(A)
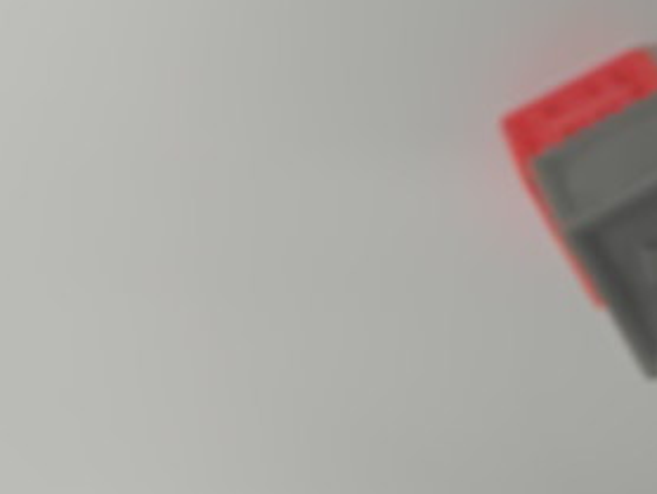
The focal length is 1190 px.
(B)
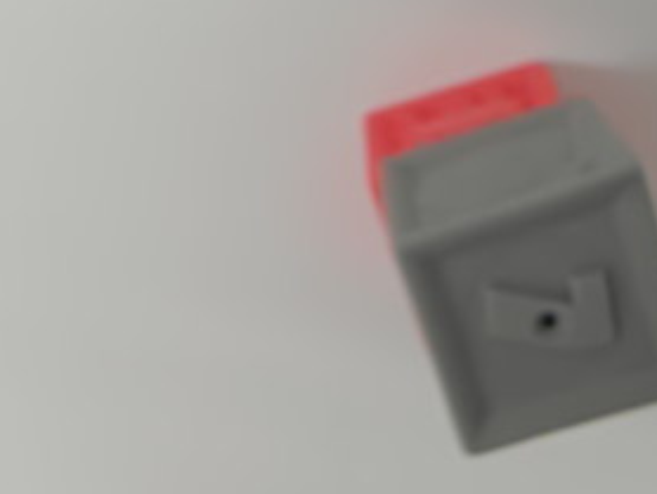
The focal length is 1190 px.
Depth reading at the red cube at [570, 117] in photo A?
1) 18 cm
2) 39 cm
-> 2
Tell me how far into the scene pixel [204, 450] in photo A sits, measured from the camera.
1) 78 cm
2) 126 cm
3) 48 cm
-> 3
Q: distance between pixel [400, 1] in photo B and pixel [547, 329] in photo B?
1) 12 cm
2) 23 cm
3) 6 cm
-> 1
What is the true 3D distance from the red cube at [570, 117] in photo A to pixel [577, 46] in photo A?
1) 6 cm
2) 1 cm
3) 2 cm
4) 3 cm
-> 4
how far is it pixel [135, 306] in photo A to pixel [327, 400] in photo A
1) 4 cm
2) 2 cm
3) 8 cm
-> 3
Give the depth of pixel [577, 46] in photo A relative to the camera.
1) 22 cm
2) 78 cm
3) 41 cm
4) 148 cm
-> 3
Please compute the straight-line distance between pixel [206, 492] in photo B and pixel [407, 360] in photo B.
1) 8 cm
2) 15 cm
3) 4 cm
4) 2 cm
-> 1
